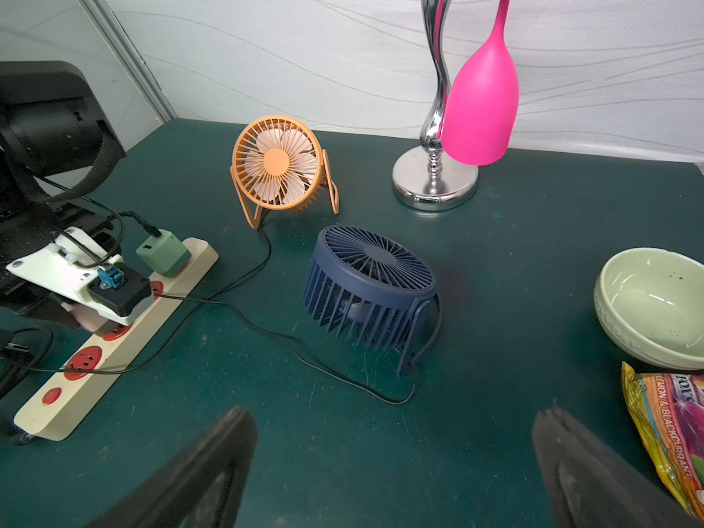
The z-distance from the camera to the spot at 240,52 is 63 centimeters.
The z-distance from the camera to the spot at 273,171 is 45 centimeters.
The z-distance from the camera to the spot at 661,168 is 42 centimeters.
The z-distance from the camera to the spot at 518,174 is 47 centimeters.
The z-distance from the camera to the spot at 611,17 is 36 centimeters.
The z-distance from the camera to the spot at 383,426 is 30 centimeters.
